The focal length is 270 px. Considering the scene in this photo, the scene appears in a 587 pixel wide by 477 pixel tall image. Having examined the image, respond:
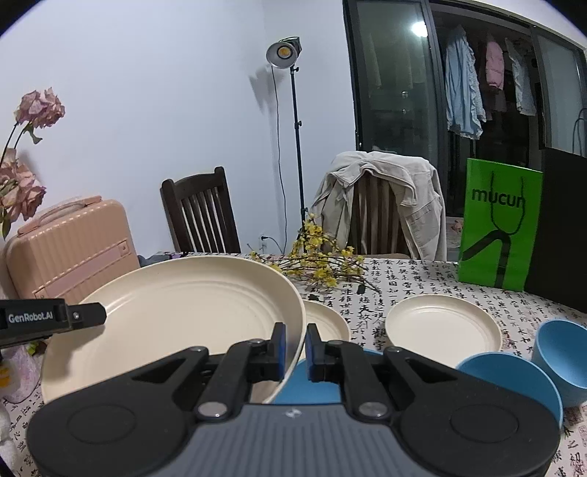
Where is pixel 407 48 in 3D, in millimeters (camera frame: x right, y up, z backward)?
(848, 1630, -1434)

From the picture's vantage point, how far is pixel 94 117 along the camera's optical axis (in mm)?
532

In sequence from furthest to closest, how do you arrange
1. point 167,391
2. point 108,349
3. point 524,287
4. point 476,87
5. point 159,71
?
point 476,87
point 159,71
point 524,287
point 108,349
point 167,391

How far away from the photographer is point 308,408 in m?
0.057

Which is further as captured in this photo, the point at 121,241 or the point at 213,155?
the point at 213,155

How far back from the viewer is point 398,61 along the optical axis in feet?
4.928

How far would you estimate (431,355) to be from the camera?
1.167 feet

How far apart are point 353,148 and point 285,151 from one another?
1.583ft

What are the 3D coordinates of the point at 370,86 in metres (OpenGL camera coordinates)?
(0.557, 1.313, -1.632)

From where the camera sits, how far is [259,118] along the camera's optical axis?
64.13 inches

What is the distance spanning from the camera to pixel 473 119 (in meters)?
1.816

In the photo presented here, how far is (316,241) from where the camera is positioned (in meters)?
0.517

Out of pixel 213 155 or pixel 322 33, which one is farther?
pixel 322 33

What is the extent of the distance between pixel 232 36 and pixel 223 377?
1746mm

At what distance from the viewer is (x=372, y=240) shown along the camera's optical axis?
1300 mm

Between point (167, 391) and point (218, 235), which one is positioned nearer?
point (167, 391)

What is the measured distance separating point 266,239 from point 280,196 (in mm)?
407

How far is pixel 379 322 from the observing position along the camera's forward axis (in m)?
0.451

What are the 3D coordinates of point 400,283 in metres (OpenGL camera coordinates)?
(0.232, -0.040, -0.566)

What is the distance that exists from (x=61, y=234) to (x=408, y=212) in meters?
1.241

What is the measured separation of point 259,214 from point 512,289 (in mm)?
1506

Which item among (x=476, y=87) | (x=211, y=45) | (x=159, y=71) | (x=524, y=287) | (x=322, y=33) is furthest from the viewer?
(x=476, y=87)

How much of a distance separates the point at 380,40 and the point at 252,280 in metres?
2.216
